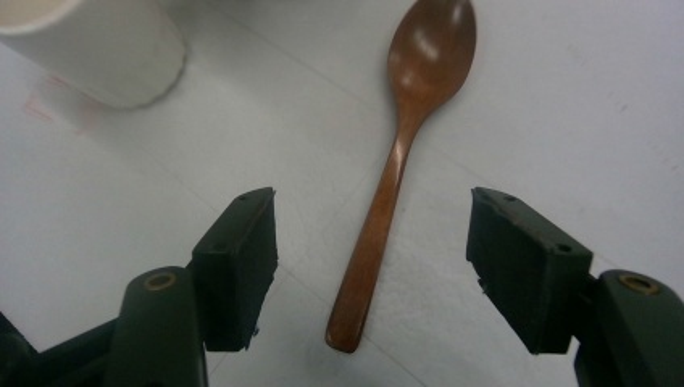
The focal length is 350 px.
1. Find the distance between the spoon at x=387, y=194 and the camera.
The spoon at x=387, y=194 sits about 166 mm away.
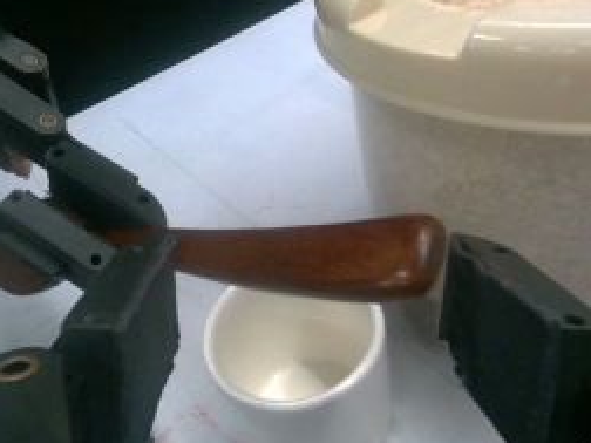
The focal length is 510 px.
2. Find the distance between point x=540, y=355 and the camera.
Point x=540, y=355 sits about 75 mm away.
